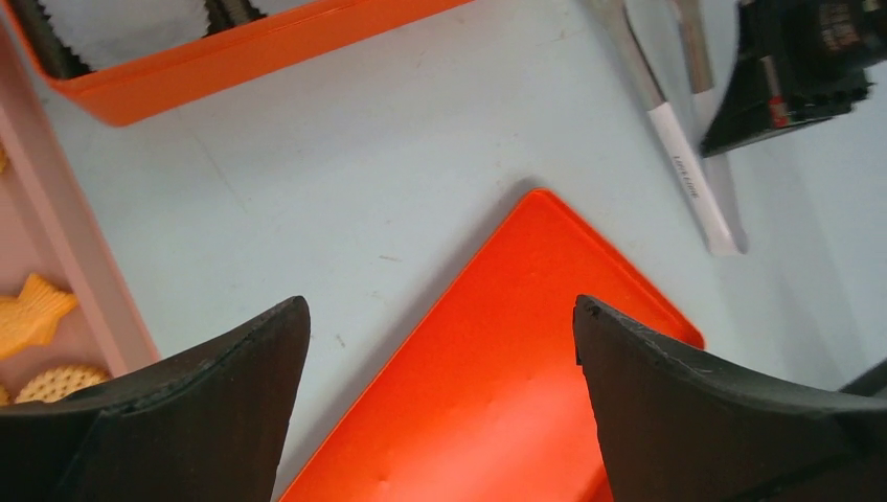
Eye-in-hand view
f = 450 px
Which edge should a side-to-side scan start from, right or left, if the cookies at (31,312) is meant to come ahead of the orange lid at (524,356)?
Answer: Left
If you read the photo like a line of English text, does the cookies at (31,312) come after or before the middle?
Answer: Before
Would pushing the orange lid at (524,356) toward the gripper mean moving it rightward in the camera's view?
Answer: No
